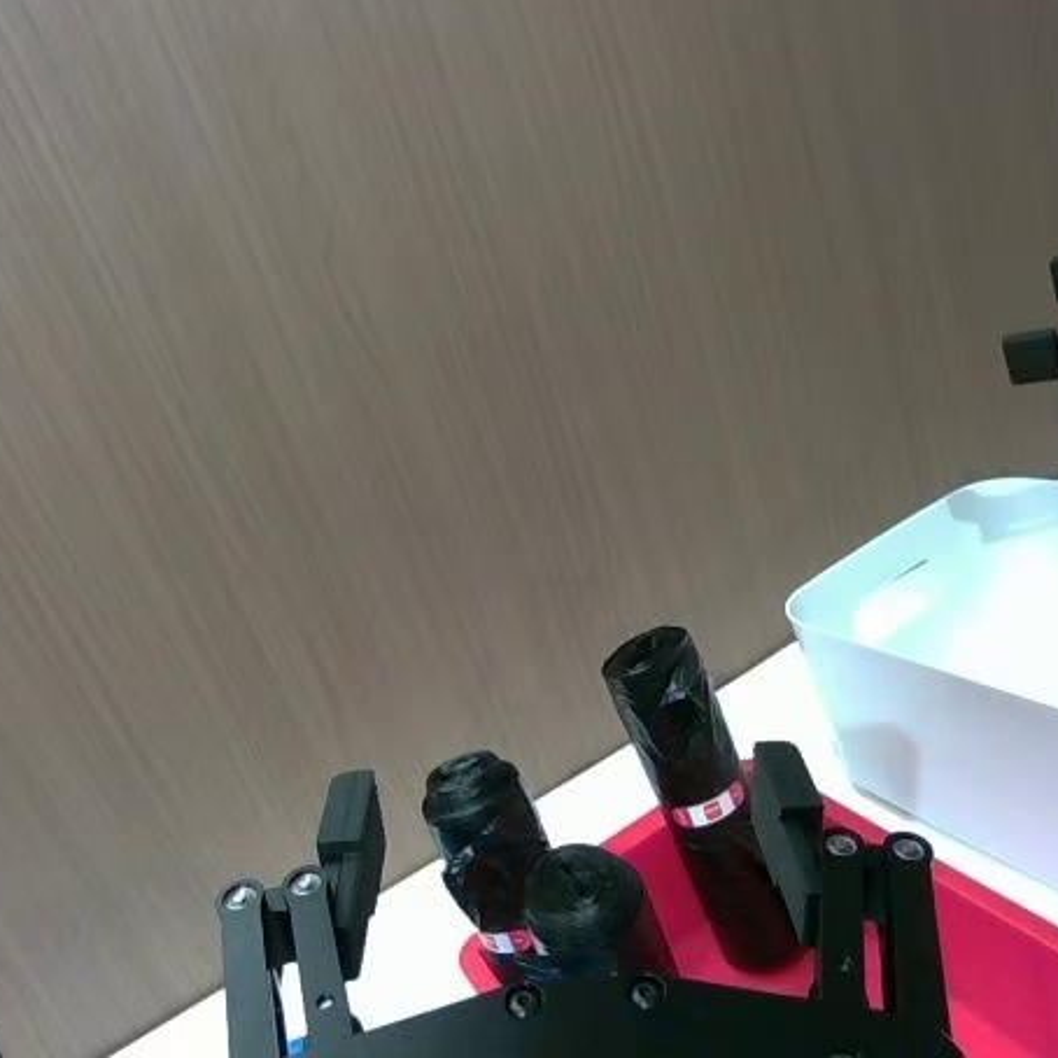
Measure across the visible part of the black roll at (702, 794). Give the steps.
Real span ≈ 16.3 cm
Endpoints: (639, 634), (771, 965)
Apparent span = √((771 − 639)² + (965 − 634)²) = 356 px
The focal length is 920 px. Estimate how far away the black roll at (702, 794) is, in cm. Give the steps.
Depth = focal length × real span ÷ apparent span = 920 × 16.3 ÷ 356 = 42.1 cm
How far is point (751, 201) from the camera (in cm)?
62.4
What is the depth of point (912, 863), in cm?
15.1
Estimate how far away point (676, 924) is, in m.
0.45
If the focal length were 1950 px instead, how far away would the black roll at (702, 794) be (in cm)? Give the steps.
Depth = focal length × real span ÷ apparent span = 1950 × 16.3 ÷ 356 = 89.3 cm
